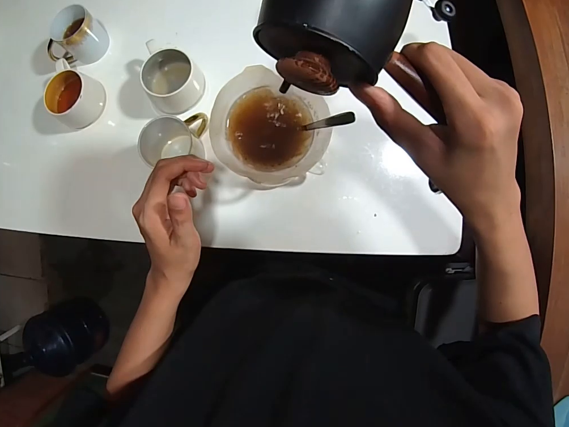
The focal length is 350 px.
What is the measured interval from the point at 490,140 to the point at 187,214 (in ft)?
0.76

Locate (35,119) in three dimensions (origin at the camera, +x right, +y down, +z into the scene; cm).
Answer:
(-44.5, -17.0, 49.3)

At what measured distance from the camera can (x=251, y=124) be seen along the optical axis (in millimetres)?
359

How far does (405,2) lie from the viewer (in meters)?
0.16

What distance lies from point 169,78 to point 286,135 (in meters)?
0.27

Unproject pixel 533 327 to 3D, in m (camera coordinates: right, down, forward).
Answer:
(0.250, 0.112, 0.267)

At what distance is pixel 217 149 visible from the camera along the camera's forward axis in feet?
1.11

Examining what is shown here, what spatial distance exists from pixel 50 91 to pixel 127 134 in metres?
0.15

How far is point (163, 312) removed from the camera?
0.35 meters

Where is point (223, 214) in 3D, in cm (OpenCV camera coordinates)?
(-9.0, 0.2, 51.3)

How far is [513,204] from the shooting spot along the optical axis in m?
0.21

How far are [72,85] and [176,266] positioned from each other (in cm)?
39.5

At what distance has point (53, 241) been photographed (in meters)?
1.40

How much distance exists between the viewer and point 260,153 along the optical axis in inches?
14.16

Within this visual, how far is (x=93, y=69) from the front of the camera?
508 mm

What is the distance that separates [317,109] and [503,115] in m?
0.22

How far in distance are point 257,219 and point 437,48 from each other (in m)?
0.38

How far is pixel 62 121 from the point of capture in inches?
19.54
